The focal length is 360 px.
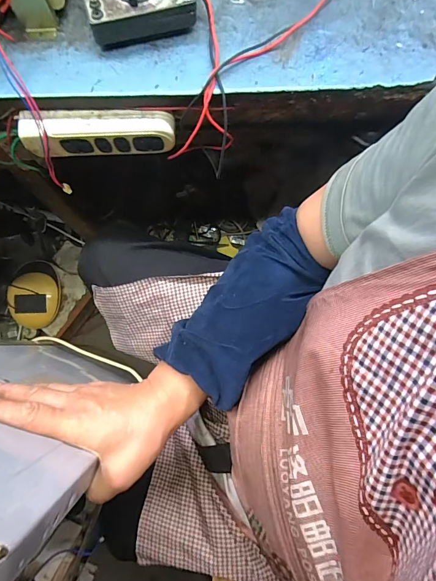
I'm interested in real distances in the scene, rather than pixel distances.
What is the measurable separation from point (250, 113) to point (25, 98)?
0.245 m

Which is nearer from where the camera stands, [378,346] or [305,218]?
[378,346]

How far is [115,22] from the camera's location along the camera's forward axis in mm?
330

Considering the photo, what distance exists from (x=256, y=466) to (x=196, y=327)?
0.453 feet

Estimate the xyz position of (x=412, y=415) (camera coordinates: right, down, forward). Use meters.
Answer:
(0.098, 0.062, 0.196)

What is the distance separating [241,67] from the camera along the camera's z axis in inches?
14.12

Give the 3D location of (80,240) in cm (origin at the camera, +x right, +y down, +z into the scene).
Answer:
(-39.1, -14.5, 97.5)

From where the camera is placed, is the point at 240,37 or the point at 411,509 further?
the point at 240,37

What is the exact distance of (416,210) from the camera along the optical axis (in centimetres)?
22.4

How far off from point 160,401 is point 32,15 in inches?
16.42

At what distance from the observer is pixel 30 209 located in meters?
0.918

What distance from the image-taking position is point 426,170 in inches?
8.63

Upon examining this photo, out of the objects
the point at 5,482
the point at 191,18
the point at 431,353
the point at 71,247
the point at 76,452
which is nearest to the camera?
the point at 431,353

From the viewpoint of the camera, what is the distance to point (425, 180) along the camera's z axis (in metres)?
0.220

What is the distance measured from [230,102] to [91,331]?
0.906m

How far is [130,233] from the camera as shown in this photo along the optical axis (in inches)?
23.32

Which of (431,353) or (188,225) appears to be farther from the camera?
(188,225)

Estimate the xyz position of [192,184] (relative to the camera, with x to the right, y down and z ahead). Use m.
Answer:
(-0.082, -0.327, 1.071)

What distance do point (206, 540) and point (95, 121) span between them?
547 millimetres

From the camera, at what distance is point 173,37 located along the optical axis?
36.0 cm

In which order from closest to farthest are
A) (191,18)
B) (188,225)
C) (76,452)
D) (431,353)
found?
(431,353)
(76,452)
(191,18)
(188,225)

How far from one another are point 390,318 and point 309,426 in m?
0.108

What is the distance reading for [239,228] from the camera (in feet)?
3.750
